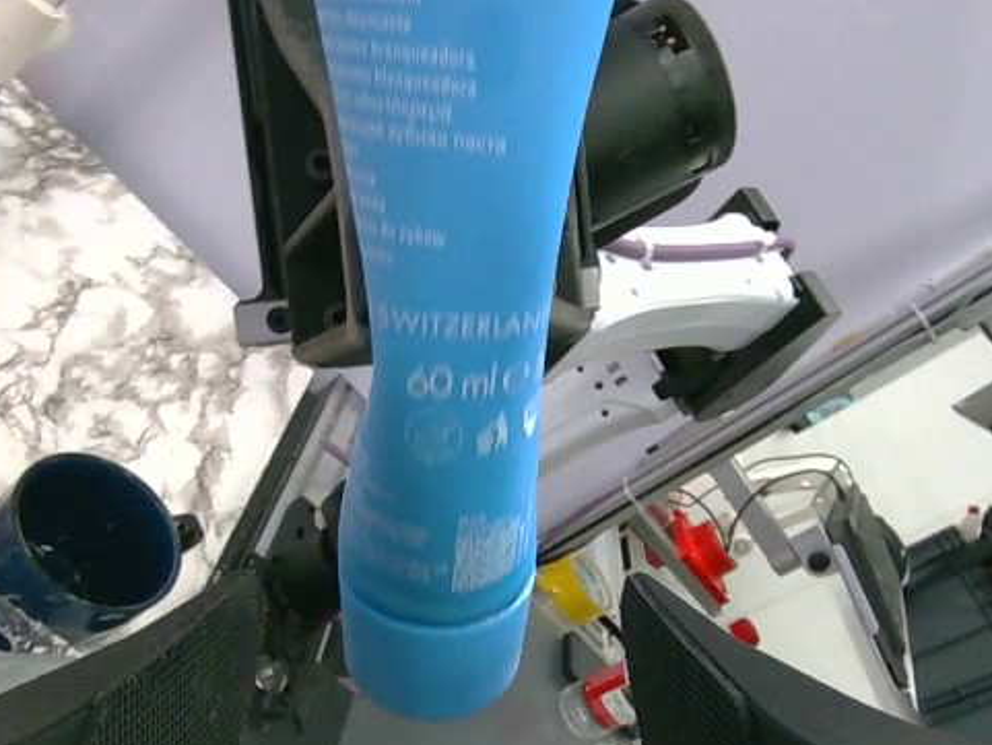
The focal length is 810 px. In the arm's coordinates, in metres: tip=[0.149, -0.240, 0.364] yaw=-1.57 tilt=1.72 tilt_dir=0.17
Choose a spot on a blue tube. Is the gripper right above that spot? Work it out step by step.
Blue tube: pixel (463, 79)
Going straight down, the gripper lands: below the image
Error right in the image ≈ -0.065 m
Error up in the image ≈ -0.033 m (as if seen from straight overhead; perspective puts the point's pixel above the landing spot)
Image right, in the arm's axes = (cos(yaw), sin(yaw)) = (cos(-1.57), sin(-1.57)) = (0.001, -1.000)
Image up, in the arm's axes = (-sin(yaw), cos(yaw)) = (1.000, 0.001)
Move = error right × image right + error up × image up = -0.065 × (0.001, -1.000) + (-0.033) × (1.000, 0.001) = (-0.033, 0.065) m
Target = tip + move = (0.149, -0.240) + (-0.033, 0.065) = (0.116, -0.175) m
Length of the move = √((-0.033)² + 0.065²) = 0.073 m
Lined up (within 0.02 m)? 0.073 ≥ 0.02, so no
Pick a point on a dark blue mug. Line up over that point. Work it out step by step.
Dark blue mug: pixel (83, 547)
Going straight down, the gripper lands: below the image
Error right in the image ≈ 0.004 m
Error up in the image ≈ 0.233 m
Image right, in the arm's axes = (cos(yaw), sin(yaw)) = (cos(-1.57), sin(-1.57)) = (0.001, -1.000)
Image up, in the arm's axes = (-sin(yaw), cos(yaw)) = (1.000, 0.001)
Move = error right × image right + error up × image up = 0.004 × (0.001, -1.000) + 0.233 × (1.000, 0.001) = (0.233, -0.004) m
Target = tip + move = (0.149, -0.240) + (0.233, -0.004) = (0.382, -0.244) m
Length of the move = √(0.233² + (-0.004)²) = 0.233 m
Already lined up (within 0.02 m)? 0.233 ≥ 0.02, so no
